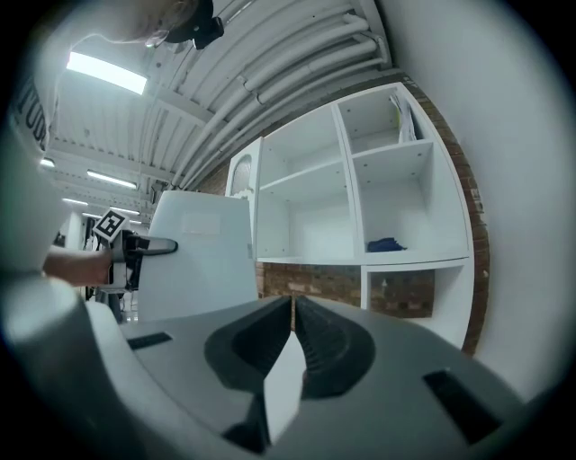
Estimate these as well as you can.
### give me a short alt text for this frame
Wrist-camera view of a gripper facing white wall cubbies in an industrial-style room.

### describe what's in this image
A fisheye view from a gripper camera shows dark gripper fingers in front of a white open shelving unit on a brick wall, with a white panel and another gripper device to the left and pipes along the ceiling.

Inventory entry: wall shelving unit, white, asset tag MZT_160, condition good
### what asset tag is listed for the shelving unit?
The asset tag is MZT_160.

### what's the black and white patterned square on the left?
It's a fiducial marker, the kind used for visual tracking.

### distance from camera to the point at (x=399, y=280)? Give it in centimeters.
47.4 cm

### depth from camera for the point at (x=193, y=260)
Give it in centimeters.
24.5 cm

